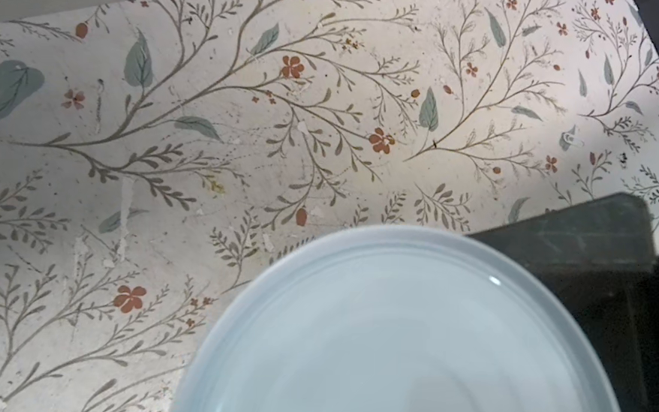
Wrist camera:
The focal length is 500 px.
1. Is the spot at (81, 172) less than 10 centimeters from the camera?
No.
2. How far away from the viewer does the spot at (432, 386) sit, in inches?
3.4 inches.
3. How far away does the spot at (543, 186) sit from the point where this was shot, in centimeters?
40.4 centimeters.
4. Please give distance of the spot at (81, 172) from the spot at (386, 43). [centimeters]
21.5 centimeters.
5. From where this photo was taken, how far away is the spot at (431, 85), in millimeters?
380 millimeters.
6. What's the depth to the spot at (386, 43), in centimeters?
37.1 centimeters.
